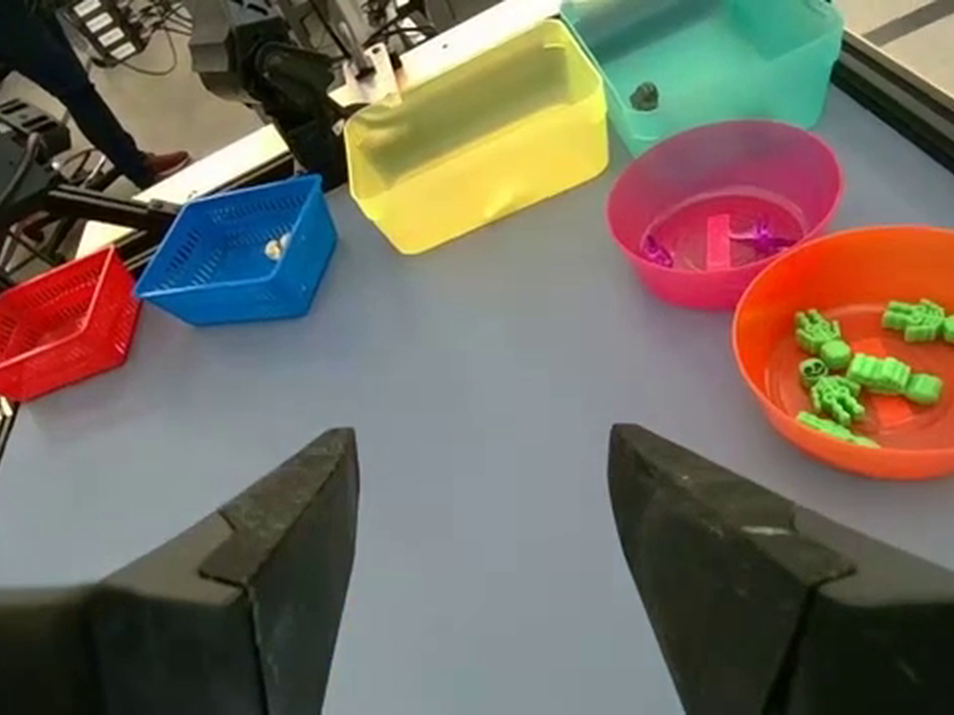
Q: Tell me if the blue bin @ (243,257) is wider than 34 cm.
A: No
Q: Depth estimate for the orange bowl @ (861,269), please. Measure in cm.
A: The orange bowl @ (861,269) sits about 30.8 cm away.
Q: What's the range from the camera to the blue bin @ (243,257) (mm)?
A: Around 584 mm.
